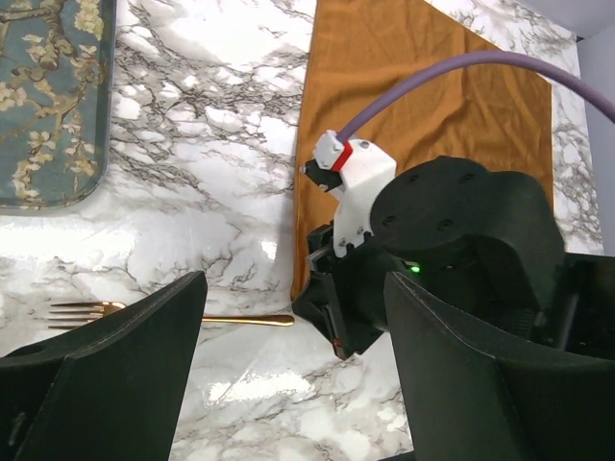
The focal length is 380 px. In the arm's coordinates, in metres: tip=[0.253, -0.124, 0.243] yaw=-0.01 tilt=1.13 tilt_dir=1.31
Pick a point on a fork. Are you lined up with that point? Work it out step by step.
Fork: at (84, 312)
Where the gripper would land, going straight down: (188, 297)
Error right in the image ~ -0.083 m
Error up in the image ~ -0.014 m
Image right, in the arm's axes = (cos(yaw), sin(yaw)) = (cos(-0.01), sin(-0.01)) = (1.000, -0.010)
Image up, in the arm's axes = (-sin(yaw), cos(yaw)) = (0.010, 1.000)
Move = error right * image right + error up * image up = -0.083 * (1.000, -0.010) + (-0.014) * (0.010, 1.000) = (-0.083, -0.013) m
New position = tip + move = (0.253, -0.124) + (-0.083, -0.013) = (0.170, -0.137) m
Length of the move = sqrt((-0.083)**2 + (-0.013)**2) = 0.084 m
Lined up (within 0.02 m)? 0.084 >= 0.02, so no
